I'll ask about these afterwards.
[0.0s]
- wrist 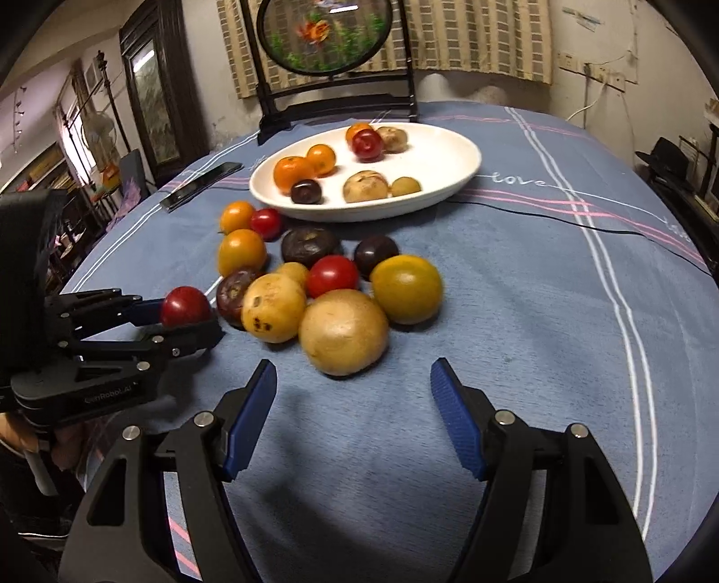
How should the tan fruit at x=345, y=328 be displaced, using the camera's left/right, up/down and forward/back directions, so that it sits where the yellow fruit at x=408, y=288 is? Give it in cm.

3.1 right, 1.9 up, 1.0 forward

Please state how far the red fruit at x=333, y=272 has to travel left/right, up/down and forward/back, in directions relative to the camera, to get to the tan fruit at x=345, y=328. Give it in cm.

0.9 right, 2.8 down, 3.4 back

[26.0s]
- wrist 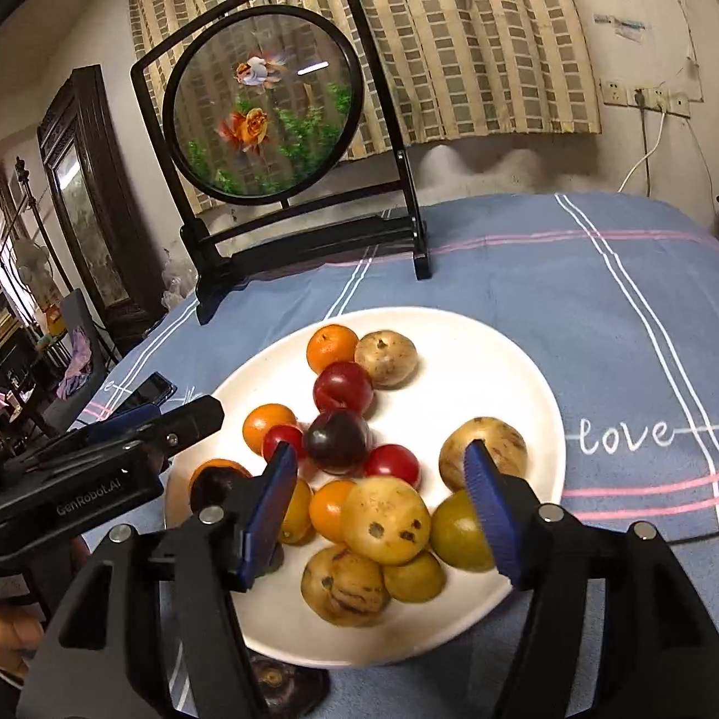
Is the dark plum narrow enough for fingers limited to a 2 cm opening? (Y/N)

N

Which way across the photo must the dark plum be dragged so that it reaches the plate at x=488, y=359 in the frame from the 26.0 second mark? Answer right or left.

right

